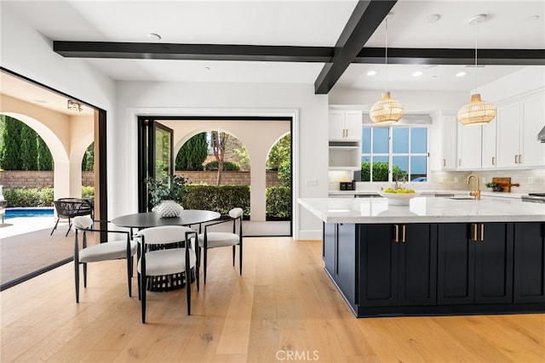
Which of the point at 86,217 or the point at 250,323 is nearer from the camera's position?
the point at 250,323

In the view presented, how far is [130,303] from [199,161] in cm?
733

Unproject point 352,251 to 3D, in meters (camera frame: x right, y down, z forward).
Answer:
(0.65, 0.57, 2.32)

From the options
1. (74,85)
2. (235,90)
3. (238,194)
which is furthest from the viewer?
(238,194)

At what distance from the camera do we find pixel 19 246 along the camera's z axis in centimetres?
442

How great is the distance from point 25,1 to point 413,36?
3893 mm

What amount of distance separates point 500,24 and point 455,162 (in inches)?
117

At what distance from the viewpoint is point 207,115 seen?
4871mm

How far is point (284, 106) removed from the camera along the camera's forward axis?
4828 mm

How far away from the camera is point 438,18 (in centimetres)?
284

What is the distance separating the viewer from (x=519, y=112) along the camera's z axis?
4.43 meters

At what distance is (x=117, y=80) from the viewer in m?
4.68

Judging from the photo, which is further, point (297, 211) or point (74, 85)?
point (297, 211)

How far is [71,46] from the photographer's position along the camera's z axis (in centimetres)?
329

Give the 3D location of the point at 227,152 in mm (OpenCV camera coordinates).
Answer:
(-1630, -1056, 10297)

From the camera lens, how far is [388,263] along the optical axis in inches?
87.4

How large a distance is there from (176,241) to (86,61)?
3.23m

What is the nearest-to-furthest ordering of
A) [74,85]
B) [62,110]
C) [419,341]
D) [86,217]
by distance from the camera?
[419,341]
[86,217]
[74,85]
[62,110]

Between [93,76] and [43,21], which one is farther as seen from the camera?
[93,76]

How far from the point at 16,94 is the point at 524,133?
8527 millimetres

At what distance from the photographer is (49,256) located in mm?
4027

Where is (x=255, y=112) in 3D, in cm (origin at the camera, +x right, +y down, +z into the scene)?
(-28, -118, 482)

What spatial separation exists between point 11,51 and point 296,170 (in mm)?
3789
